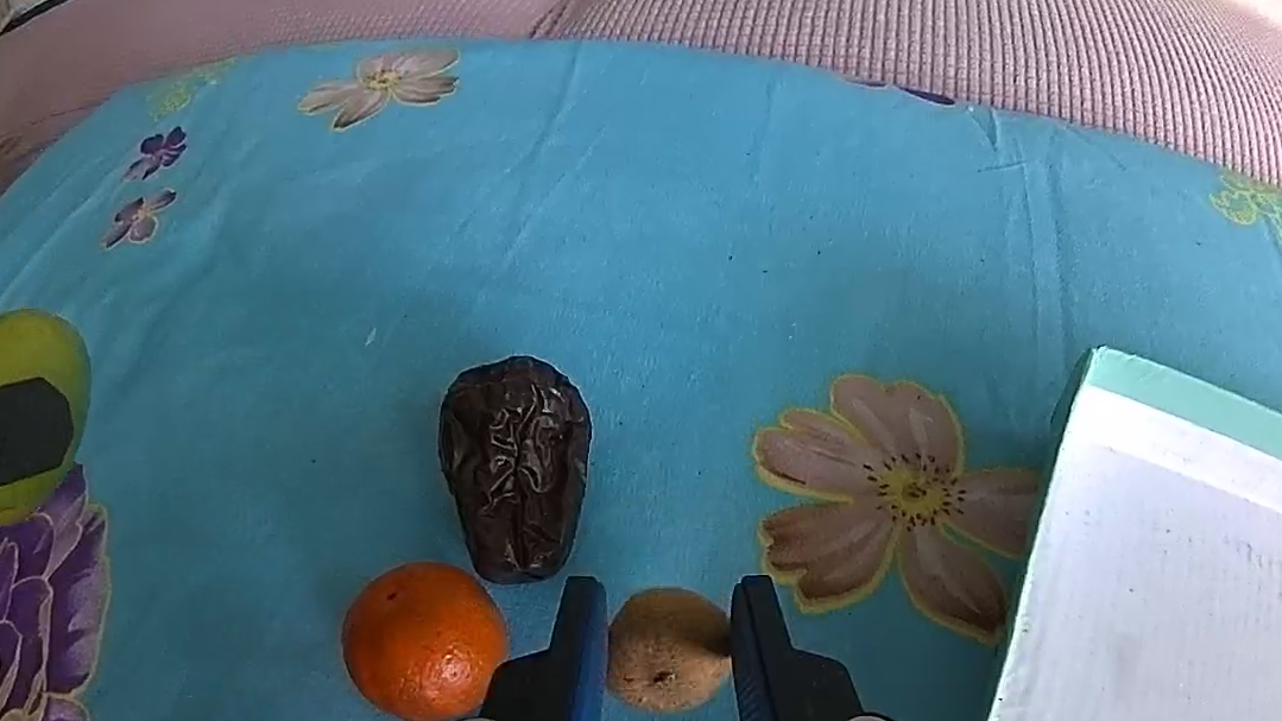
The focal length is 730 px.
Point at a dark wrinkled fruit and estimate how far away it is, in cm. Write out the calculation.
Location: (515, 423)
Endpoints: (514, 356), (514, 582)
Apparent size = 582 − 356 = 226 px
True size ≈ 5.4 cm
Distance from the camera = focal length × true size ÷ apparent size = 730 × 5.4 ÷ 226 = 17.4 cm
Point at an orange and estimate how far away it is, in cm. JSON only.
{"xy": [422, 643], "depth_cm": 13.3}
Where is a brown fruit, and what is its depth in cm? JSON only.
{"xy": [665, 637], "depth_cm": 11.9}
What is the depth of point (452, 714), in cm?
13.5
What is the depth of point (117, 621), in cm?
15.8
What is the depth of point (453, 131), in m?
0.29
